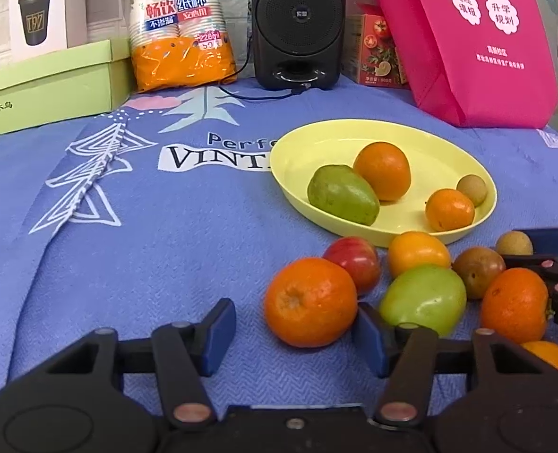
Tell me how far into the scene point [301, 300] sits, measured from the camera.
About 13.8 centimetres.
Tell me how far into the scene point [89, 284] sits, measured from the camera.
About 17.4 centimetres.
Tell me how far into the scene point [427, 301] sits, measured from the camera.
About 13.4 centimetres.
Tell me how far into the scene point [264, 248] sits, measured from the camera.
About 20.9 centimetres.
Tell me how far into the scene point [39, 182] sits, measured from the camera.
About 26.0 centimetres.
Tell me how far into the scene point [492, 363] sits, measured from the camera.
About 6.8 centimetres.
